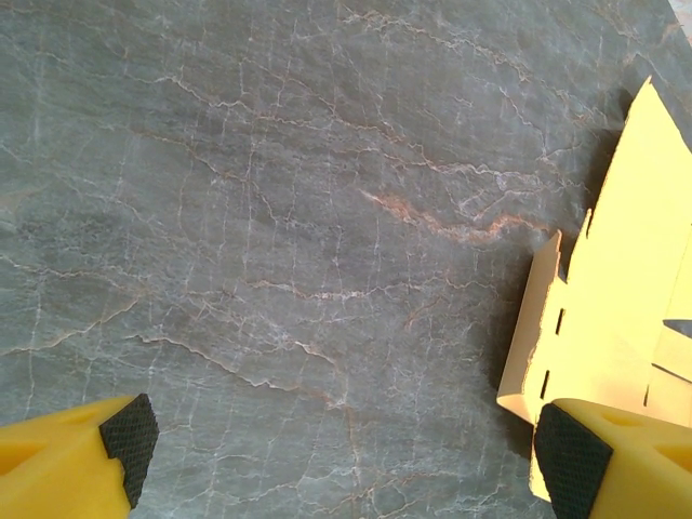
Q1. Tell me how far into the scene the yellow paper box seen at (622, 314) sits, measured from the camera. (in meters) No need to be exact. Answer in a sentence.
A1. The distance between the lens and the yellow paper box seen at (622, 314) is 0.34 metres.

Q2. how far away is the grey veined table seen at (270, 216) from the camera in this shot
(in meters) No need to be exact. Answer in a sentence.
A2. The depth of the grey veined table seen at (270, 216) is 0.19 metres.

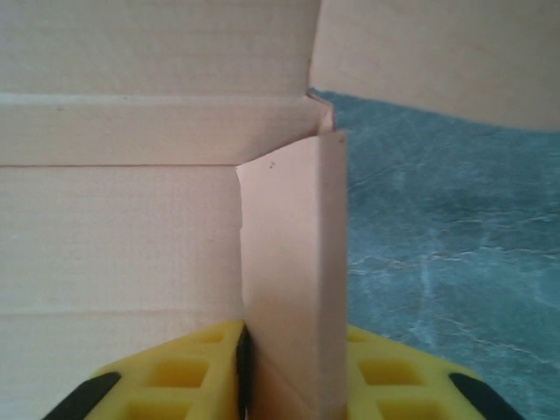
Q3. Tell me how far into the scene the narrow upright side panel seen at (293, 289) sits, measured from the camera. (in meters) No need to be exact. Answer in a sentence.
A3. The distance between the lens and the narrow upright side panel seen at (293, 289) is 0.06 metres.

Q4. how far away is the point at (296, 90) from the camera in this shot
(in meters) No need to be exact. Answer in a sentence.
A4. The depth of the point at (296, 90) is 0.06 metres.

